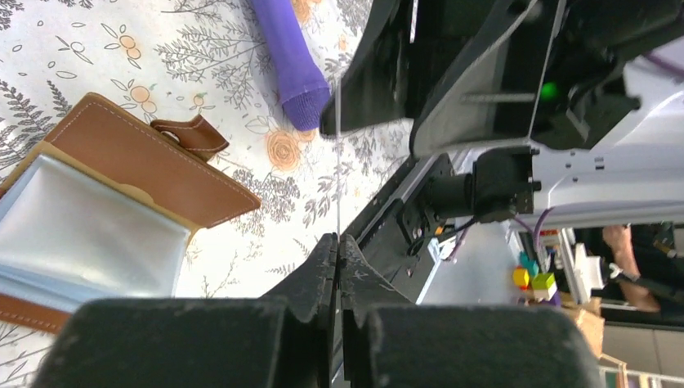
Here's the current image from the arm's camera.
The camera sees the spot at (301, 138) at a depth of 355 mm.
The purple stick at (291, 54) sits 315 mm from the camera.
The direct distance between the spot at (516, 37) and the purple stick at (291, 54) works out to 202 mm.
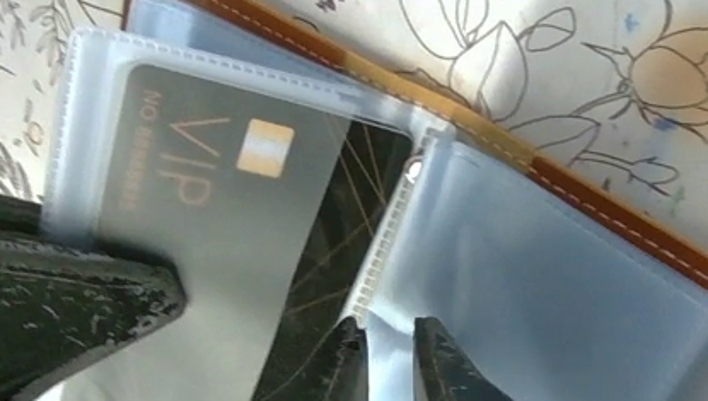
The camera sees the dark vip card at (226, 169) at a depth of 141 mm.
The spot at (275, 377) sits 168 mm from the camera.
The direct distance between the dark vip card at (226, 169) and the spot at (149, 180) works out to 14 mm.
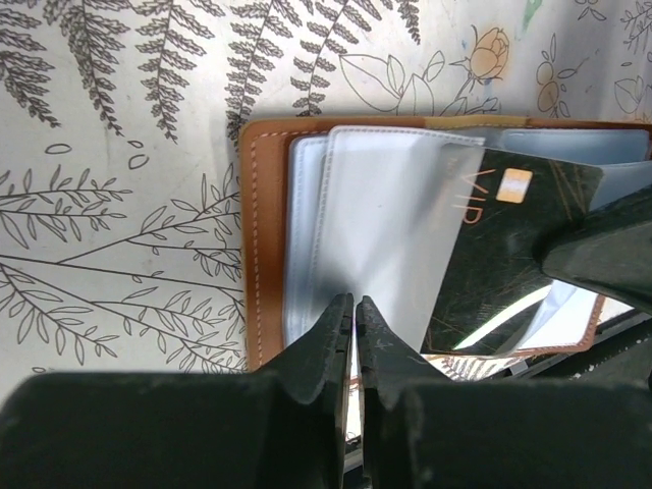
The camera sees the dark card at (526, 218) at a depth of 145 mm.
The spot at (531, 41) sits 158 mm from the camera.
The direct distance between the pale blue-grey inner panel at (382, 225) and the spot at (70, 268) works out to 88 mm.
